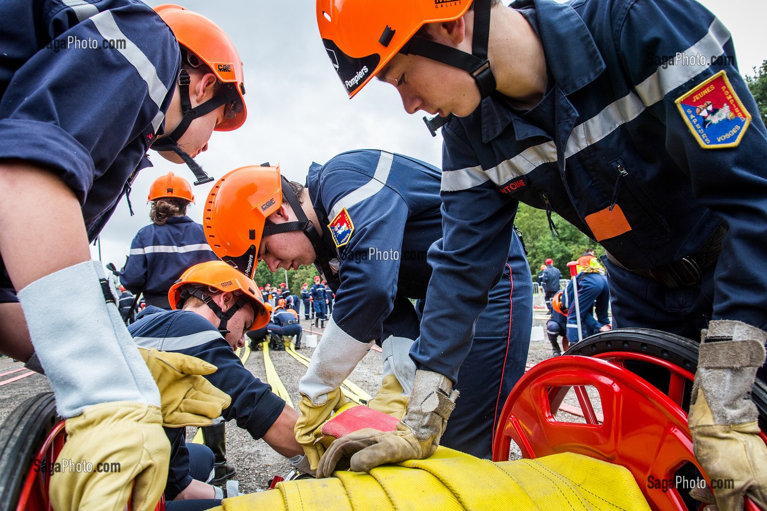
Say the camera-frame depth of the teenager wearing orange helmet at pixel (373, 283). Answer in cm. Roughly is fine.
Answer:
116 cm
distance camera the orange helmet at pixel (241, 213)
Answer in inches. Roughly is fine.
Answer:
58 in
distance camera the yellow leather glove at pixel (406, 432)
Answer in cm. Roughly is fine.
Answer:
88 cm
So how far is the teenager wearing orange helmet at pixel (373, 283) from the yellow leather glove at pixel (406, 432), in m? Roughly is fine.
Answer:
0.36 m
